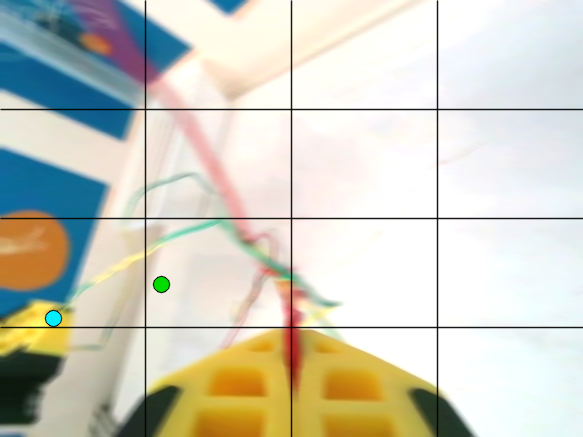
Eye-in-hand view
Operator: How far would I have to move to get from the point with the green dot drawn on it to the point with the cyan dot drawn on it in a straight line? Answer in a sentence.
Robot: From the point with the green dot drawn on it to the point with the cyan dot drawn on it it is 45.1 cm.
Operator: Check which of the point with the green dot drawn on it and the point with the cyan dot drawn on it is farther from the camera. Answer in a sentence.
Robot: For the point with the green dot drawn on it versus the point with the cyan dot drawn on it, the deeper object is the point with the green dot drawn on it.
